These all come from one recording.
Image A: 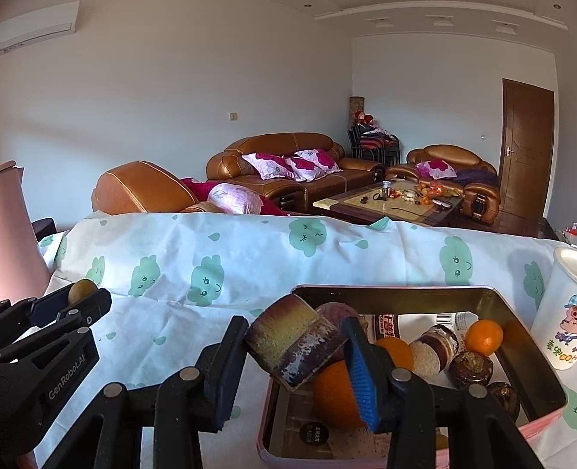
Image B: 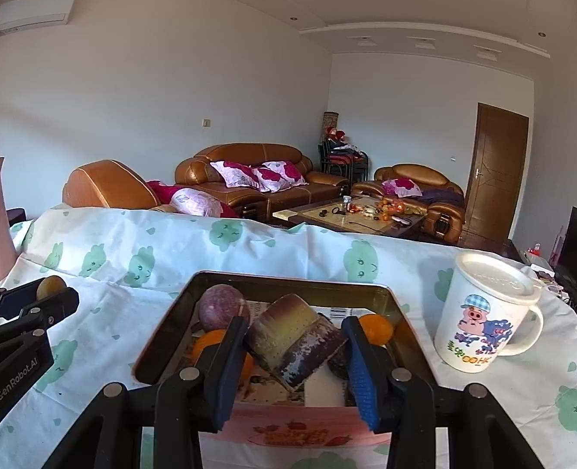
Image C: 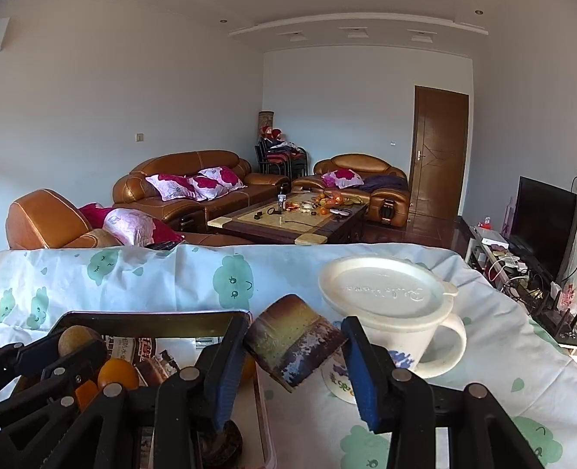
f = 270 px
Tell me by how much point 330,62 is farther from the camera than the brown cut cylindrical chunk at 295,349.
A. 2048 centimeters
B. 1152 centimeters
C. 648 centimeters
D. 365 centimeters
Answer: D. 365 centimeters
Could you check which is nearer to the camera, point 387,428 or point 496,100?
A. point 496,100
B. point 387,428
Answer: B. point 387,428
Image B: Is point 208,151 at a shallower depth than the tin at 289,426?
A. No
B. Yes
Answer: A. No
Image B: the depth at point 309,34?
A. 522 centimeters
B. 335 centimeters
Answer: B. 335 centimeters
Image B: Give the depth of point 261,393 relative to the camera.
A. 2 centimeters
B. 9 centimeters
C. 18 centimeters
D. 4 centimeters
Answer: C. 18 centimeters
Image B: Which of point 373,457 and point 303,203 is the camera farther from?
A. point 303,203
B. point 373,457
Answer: A. point 303,203
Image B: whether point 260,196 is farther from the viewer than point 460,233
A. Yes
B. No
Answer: B. No
